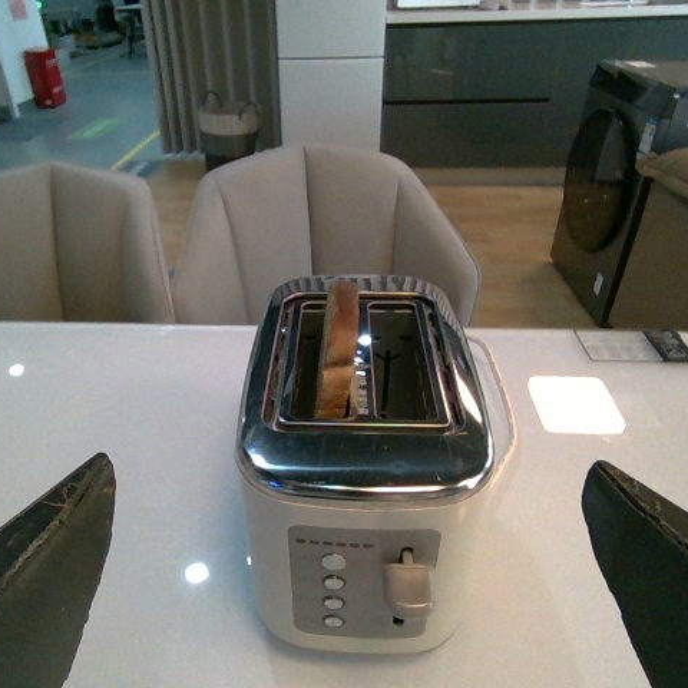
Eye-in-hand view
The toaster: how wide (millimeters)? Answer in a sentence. My estimate is 142mm.
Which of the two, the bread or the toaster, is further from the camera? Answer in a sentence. The bread is further away.
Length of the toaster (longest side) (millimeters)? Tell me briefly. 286mm, roughly.
